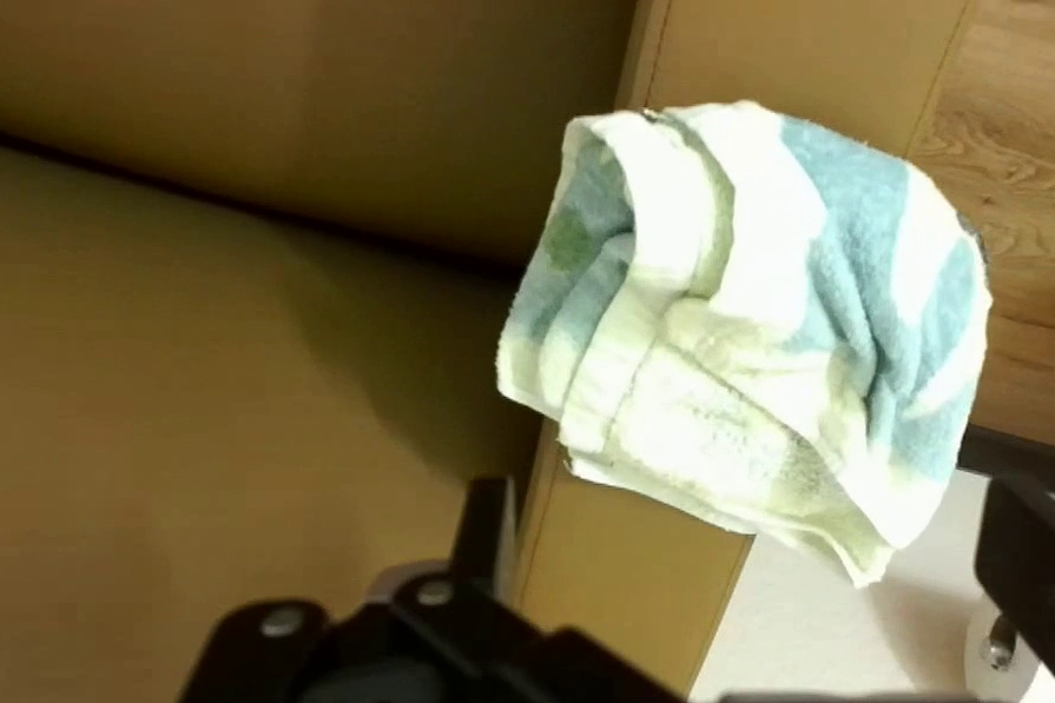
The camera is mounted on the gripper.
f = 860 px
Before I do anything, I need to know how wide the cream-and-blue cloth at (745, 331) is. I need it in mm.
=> 164 mm
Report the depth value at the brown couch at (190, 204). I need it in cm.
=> 62.8 cm
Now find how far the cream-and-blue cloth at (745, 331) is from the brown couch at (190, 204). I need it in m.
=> 0.502 m
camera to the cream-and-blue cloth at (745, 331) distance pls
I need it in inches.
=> 11.2 in
